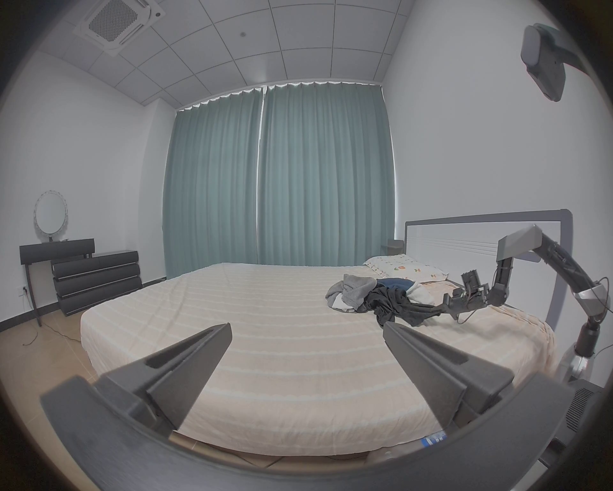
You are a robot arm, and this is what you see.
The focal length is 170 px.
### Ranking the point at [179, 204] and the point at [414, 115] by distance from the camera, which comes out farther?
The point at [179, 204]

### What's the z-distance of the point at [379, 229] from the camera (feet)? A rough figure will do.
Around 6 ft

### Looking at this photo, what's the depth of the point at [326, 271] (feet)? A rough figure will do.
Around 5 ft

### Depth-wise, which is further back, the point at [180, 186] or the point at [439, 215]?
The point at [180, 186]

